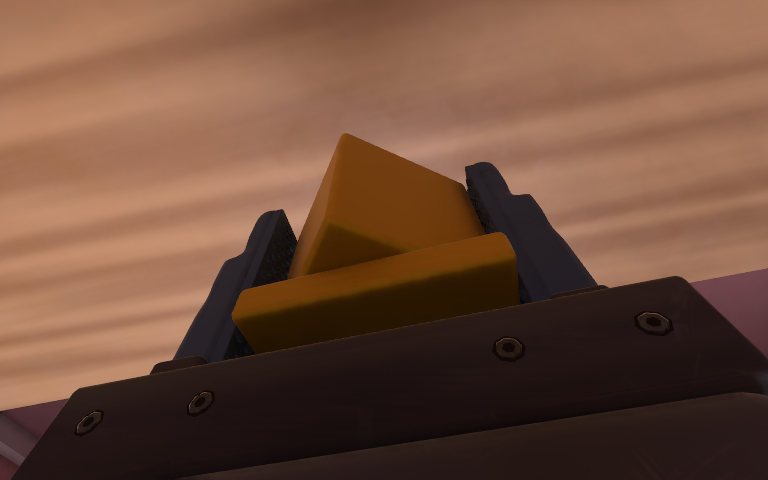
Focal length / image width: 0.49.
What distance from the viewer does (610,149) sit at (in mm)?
230

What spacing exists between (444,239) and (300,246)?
5.1cm

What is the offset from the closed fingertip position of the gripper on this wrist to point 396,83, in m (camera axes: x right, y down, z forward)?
(0.009, -0.071, 0.054)

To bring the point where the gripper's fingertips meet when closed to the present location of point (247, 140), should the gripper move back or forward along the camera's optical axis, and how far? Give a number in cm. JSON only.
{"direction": "forward", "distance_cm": 6.9}

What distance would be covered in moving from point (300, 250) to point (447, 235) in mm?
47

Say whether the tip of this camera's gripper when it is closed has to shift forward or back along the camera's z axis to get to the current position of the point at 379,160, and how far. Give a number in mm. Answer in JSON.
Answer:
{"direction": "back", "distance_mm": 26}

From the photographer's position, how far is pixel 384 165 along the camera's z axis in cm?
12.5

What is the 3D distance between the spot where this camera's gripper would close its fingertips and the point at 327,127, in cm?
8.9

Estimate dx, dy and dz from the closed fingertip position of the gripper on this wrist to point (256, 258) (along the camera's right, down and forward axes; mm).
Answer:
(-38, 18, -28)

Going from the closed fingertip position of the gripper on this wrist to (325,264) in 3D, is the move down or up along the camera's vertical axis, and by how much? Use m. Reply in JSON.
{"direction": "down", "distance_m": 0.018}

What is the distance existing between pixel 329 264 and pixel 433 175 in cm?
6.3

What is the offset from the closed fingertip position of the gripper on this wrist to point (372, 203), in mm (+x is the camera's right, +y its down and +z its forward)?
(0, 3, -53)

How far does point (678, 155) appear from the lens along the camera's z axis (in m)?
0.233

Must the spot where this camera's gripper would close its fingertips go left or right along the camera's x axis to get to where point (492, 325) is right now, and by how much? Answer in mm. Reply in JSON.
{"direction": "right", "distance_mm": 20}

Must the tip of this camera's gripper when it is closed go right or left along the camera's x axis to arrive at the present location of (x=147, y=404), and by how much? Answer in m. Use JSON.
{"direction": "left", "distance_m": 0.038}

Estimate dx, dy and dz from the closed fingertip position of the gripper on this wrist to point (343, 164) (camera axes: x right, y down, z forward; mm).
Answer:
(-9, -10, -41)

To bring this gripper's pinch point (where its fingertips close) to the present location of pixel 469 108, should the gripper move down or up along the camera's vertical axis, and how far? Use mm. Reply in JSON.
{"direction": "up", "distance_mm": 61}

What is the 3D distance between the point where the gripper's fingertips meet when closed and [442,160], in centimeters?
9.4

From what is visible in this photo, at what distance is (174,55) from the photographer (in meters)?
0.196

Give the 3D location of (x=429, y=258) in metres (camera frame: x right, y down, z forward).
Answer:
(0.010, 0.004, 0.085)
